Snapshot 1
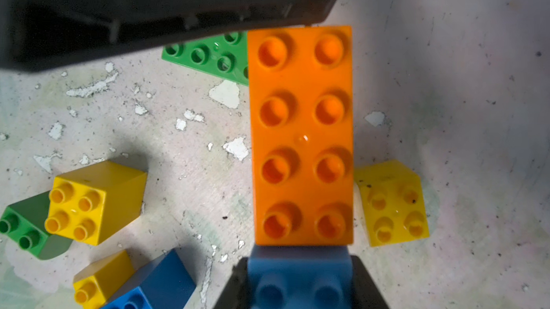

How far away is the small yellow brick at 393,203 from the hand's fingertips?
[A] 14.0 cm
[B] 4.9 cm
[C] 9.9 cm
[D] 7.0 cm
[D] 7.0 cm

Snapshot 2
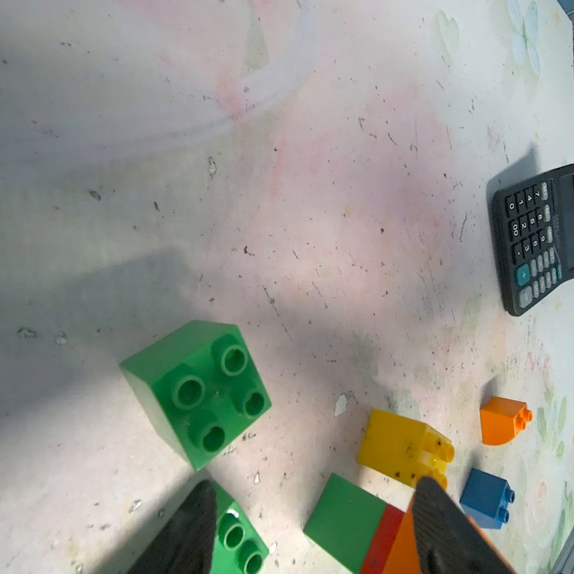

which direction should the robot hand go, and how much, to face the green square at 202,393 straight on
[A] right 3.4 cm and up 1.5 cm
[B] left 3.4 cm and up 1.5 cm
[B] left 3.4 cm and up 1.5 cm

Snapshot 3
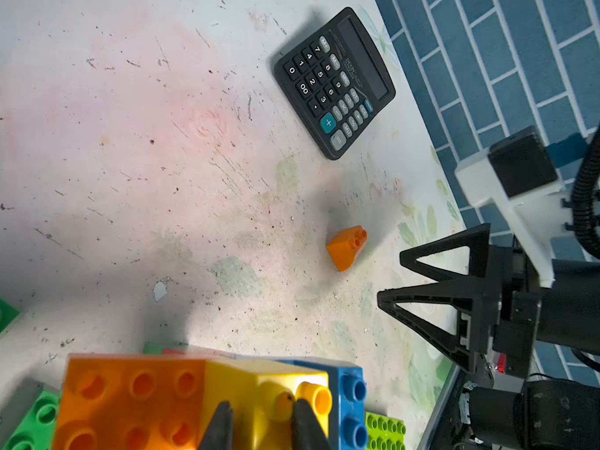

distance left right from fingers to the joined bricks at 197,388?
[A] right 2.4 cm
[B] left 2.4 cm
[B] left 2.4 cm

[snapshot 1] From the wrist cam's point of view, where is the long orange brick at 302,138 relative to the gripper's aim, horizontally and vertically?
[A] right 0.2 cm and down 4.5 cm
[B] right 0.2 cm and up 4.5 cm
[B] right 0.2 cm and up 4.5 cm

